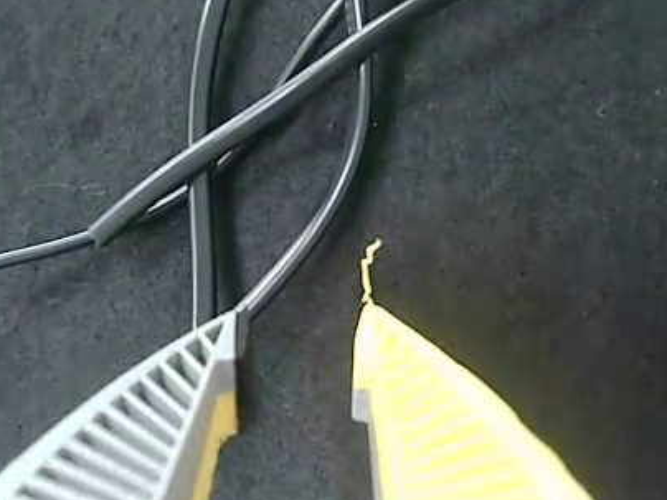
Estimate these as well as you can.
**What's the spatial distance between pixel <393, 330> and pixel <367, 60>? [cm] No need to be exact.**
Best guess: 6 cm.

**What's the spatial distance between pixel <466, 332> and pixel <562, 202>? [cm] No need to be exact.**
Best guess: 3 cm.

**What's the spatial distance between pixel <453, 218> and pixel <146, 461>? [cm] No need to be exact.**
Best guess: 8 cm.

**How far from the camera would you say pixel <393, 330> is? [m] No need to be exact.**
I'd say 0.12 m.

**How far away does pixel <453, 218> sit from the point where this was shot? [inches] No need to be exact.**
Somewhere near 6 in.

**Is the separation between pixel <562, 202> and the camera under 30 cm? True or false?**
True.

